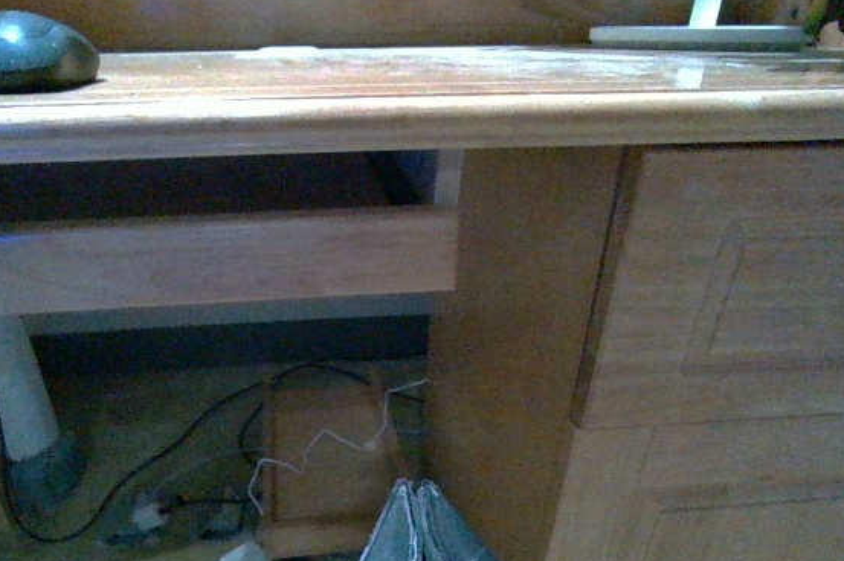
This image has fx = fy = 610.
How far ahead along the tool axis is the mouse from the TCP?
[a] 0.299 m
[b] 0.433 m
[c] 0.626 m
[a]
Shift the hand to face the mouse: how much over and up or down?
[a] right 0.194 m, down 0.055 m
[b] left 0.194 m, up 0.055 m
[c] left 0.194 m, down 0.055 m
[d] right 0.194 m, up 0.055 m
[b]
